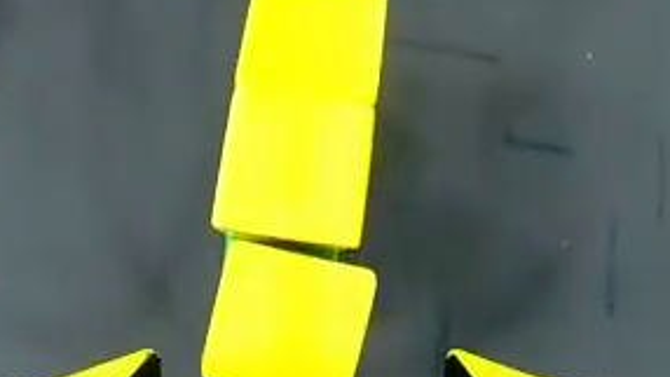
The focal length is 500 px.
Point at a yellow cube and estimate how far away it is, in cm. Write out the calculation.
Location: (291, 314)
Endpoints: (213, 308), (361, 343)
Span in the image = √((361 - 213)² + (343 - 308)²) = 152 px
Physical span ≈ 3.0 cm
Depth = focal length · physical span / span in the image = 500 · 3.0 / 152 = 9.9 cm
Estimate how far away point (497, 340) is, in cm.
18.5
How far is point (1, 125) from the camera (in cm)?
18.0
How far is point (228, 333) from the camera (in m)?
0.093
